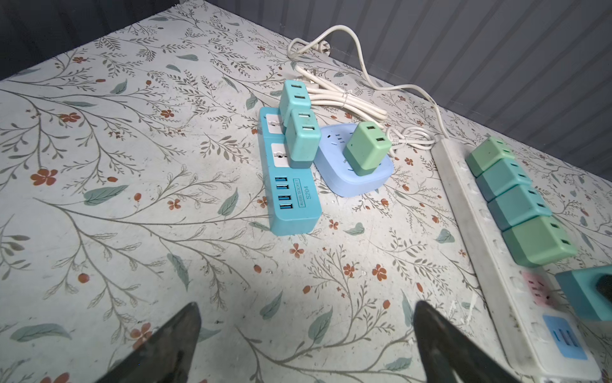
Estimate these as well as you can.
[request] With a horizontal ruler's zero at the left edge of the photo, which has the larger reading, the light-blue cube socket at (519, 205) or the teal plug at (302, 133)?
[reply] the light-blue cube socket
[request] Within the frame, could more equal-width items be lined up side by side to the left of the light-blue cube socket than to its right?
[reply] yes
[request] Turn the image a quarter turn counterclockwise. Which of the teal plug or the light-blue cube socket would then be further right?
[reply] the light-blue cube socket
